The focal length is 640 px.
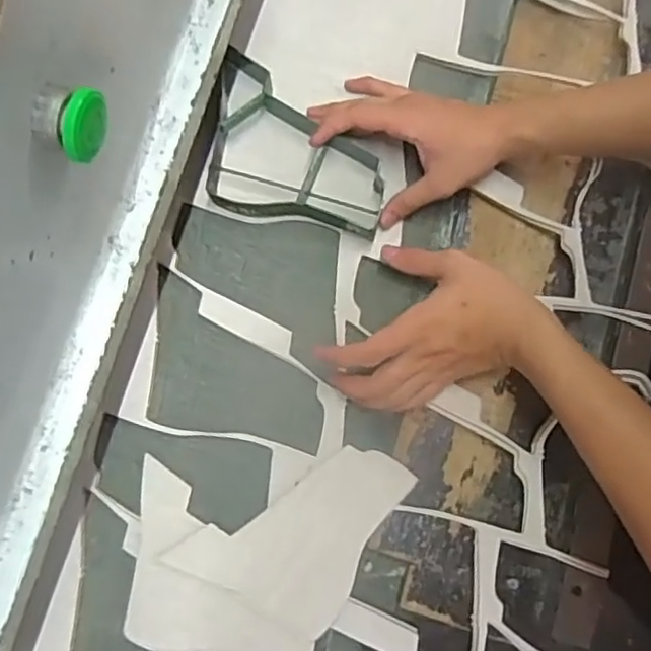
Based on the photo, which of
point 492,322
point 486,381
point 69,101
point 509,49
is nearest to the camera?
point 69,101

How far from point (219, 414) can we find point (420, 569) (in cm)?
20.3

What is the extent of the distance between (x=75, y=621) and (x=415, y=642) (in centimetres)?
26.9

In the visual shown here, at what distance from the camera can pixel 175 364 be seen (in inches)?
21.18

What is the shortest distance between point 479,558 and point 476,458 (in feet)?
0.250

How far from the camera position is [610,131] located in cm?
48.1

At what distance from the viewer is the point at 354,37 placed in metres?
0.579

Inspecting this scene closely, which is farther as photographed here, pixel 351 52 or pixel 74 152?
pixel 351 52

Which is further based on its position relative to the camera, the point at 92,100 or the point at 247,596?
the point at 247,596

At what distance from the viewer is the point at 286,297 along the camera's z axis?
545 mm

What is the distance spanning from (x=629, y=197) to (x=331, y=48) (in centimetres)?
29.3

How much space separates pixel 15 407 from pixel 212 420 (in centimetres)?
20.4

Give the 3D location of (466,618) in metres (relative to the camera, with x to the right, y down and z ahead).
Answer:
(0.110, 0.228, 0.505)

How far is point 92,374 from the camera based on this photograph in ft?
1.429

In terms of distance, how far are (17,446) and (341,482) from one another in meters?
0.314

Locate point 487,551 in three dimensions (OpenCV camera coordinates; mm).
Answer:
(124, 173, 496)

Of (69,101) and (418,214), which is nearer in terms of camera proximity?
(69,101)

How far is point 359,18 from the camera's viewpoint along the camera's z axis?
1.908ft

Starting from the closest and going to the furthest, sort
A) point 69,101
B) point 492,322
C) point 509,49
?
point 69,101 < point 492,322 < point 509,49

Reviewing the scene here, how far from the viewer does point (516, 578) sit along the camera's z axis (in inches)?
20.13

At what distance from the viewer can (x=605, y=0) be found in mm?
583

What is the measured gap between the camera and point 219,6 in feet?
1.569

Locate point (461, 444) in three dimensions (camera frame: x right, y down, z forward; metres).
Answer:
(0.111, 0.097, 0.529)
